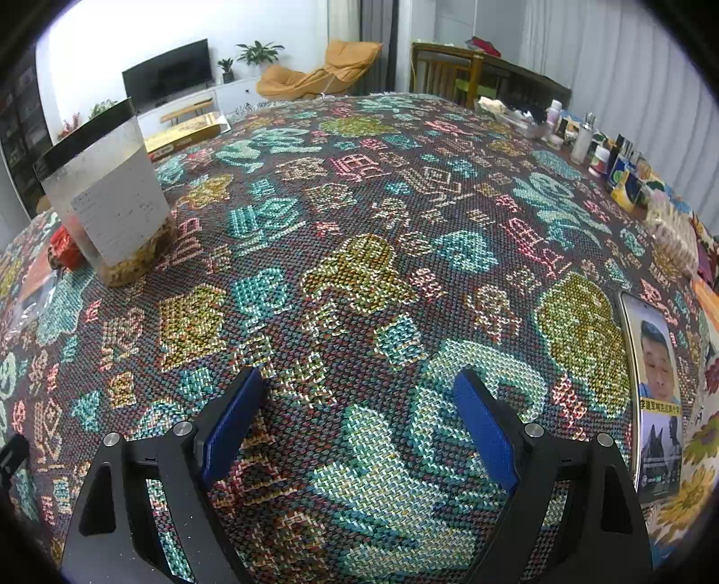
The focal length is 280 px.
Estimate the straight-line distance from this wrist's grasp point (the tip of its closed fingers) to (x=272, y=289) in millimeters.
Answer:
64

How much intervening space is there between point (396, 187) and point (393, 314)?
131 mm

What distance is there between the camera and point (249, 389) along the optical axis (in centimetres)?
9.7

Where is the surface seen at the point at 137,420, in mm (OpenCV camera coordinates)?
(-109, 62, 97)

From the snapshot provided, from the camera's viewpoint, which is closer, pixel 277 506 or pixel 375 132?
pixel 277 506

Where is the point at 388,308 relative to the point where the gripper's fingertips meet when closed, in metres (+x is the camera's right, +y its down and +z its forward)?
(0.015, -0.031, 0.008)

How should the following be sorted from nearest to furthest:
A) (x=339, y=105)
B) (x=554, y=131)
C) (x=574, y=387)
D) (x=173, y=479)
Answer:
(x=173, y=479), (x=574, y=387), (x=339, y=105), (x=554, y=131)

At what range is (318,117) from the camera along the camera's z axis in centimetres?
36.0

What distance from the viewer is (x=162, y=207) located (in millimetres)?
160

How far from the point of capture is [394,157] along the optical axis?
0.256 m

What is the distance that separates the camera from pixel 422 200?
207mm

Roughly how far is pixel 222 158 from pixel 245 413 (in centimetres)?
29.2

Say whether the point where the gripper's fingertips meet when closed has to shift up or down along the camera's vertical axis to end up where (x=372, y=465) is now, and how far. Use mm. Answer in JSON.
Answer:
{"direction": "down", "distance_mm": 28}

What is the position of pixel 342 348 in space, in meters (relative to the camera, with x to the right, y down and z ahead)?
(-0.006, 0.023, 0.125)

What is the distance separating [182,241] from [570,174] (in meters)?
0.485

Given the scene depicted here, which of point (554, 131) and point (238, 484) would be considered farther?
point (554, 131)

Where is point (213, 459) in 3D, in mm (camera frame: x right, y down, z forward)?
(-40, 45, 61)

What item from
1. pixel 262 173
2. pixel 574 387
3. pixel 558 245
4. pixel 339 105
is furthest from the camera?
pixel 339 105

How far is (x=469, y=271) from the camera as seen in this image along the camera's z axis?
0.160 metres

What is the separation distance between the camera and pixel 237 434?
8.1 cm

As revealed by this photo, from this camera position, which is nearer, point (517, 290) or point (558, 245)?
point (517, 290)

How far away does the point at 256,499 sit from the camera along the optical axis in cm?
8.3

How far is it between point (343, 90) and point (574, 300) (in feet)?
6.462

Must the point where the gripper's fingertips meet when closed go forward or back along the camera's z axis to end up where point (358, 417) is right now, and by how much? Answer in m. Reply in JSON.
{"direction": "back", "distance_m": 0.024}

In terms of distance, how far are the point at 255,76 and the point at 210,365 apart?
2862 mm

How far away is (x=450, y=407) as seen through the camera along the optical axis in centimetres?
10.7

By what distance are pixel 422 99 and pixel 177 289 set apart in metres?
0.587
